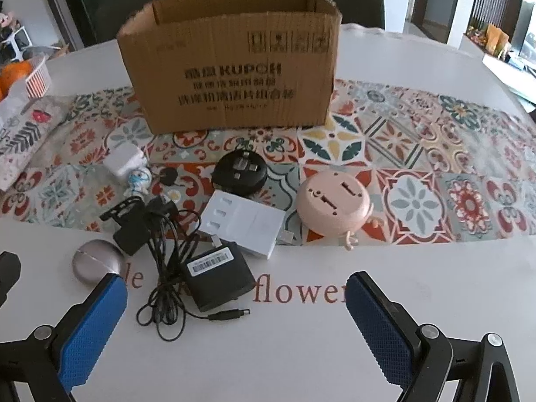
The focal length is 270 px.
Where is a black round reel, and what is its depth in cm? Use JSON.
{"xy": [240, 172], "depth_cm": 27.0}
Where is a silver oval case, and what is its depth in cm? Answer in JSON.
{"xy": [96, 267], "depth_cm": 22.4}
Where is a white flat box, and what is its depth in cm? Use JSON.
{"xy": [246, 223], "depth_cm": 24.9}
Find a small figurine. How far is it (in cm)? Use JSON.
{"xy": [138, 182], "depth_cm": 28.3}
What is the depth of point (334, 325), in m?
0.203
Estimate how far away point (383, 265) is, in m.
0.225
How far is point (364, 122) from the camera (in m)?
0.332
